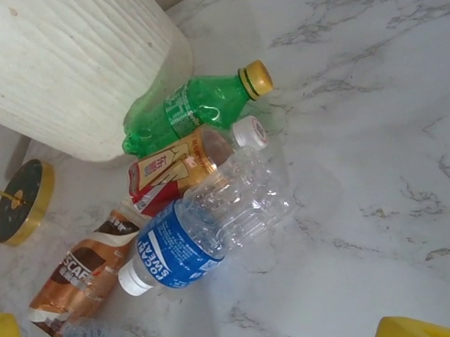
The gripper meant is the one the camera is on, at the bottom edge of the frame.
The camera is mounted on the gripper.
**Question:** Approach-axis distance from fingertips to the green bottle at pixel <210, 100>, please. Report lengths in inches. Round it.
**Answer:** 10

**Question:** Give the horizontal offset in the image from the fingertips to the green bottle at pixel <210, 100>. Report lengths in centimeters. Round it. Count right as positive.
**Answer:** 1

